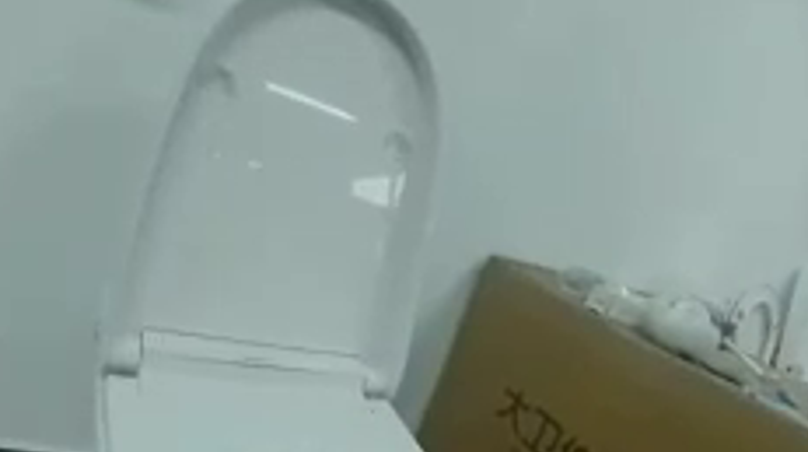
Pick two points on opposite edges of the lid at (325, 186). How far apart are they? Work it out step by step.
Real span ~ 35.7 cm
Edge pixels: (160, 159), (429, 204)
Span in the image = sqrt((429 - 160)**2 + (204 - 159)**2) = 273 px
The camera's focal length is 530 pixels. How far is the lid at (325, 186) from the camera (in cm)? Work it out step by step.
Depth = focal length * real span / span in the image = 530 * 35.7 / 273 = 69.3 cm
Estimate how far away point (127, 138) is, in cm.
74.2
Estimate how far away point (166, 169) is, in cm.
56.7
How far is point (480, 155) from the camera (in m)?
1.05
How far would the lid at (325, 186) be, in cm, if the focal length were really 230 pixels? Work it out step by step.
Depth = focal length * real span / span in the image = 230 * 35.7 / 273 = 30.1 cm
